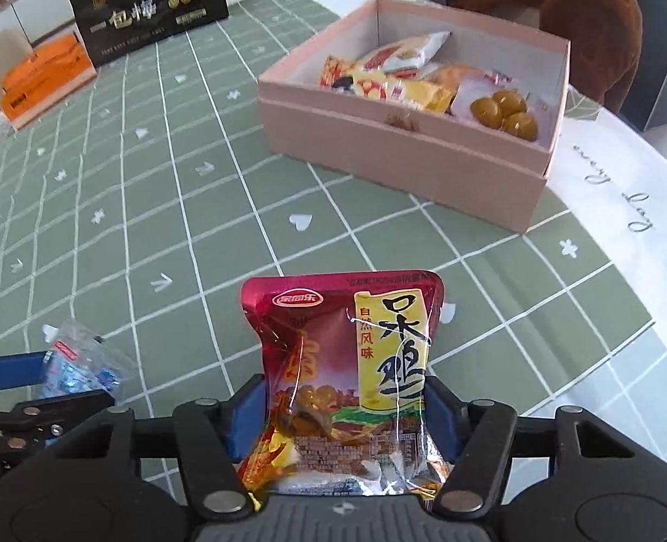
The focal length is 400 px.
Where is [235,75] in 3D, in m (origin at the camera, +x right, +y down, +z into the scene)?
(-0.108, -0.215, 0.396)

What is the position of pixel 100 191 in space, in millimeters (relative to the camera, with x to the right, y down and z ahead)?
(-208, -73, 311)

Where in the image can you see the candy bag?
[80, 367]

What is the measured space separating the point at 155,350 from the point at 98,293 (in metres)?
0.07

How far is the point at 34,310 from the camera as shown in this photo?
248 millimetres

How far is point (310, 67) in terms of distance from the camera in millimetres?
295

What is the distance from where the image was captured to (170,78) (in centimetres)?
41.8

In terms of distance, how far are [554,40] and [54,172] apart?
51.1 centimetres

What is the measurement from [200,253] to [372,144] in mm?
133

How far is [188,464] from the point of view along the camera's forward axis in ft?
0.21

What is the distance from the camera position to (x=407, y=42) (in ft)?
1.08

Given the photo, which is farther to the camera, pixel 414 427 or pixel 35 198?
pixel 35 198

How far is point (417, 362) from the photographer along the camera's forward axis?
0.384 ft

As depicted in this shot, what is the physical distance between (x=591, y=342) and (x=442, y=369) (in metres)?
0.09

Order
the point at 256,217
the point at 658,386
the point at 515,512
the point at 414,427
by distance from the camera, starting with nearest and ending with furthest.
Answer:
the point at 515,512 < the point at 414,427 < the point at 658,386 < the point at 256,217

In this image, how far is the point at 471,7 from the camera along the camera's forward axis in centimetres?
84.9

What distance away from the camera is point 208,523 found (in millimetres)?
49

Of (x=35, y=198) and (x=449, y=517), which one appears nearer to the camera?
(x=449, y=517)
